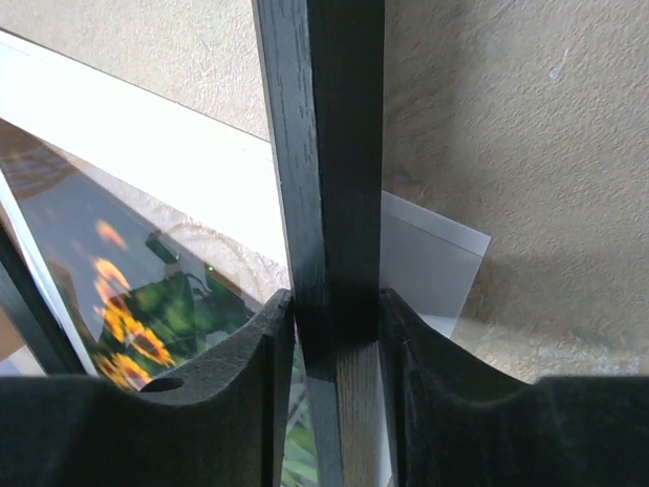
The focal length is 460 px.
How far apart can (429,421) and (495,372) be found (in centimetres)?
1.5

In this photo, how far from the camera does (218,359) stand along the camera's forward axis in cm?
8.7

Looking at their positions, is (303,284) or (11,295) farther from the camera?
(11,295)

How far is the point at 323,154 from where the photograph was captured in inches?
3.89

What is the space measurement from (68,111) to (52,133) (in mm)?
26

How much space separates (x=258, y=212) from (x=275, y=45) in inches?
3.16

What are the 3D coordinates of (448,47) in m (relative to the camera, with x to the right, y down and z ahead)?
(0.027, -0.042, 0.098)

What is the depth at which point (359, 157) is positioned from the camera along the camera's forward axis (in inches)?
4.31

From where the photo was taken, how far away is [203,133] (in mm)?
158

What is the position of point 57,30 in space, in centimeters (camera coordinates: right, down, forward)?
(-10.0, -7.9, 17.3)

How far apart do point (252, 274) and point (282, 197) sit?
84 millimetres

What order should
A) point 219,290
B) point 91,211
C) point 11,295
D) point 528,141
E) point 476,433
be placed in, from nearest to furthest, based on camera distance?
1. point 476,433
2. point 528,141
3. point 219,290
4. point 91,211
5. point 11,295

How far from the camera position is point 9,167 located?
0.893ft

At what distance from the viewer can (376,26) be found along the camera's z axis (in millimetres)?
100

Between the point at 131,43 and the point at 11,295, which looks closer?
the point at 131,43

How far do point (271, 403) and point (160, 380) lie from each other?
0.125ft

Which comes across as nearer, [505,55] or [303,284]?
[505,55]

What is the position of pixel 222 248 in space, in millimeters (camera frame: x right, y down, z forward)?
(-42, 2, 189)

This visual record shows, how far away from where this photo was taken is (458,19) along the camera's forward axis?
93mm

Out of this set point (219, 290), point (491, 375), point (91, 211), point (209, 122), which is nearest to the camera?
point (491, 375)

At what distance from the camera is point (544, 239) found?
0.355ft

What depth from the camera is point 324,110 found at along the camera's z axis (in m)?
0.10

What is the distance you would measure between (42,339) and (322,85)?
1.361 ft
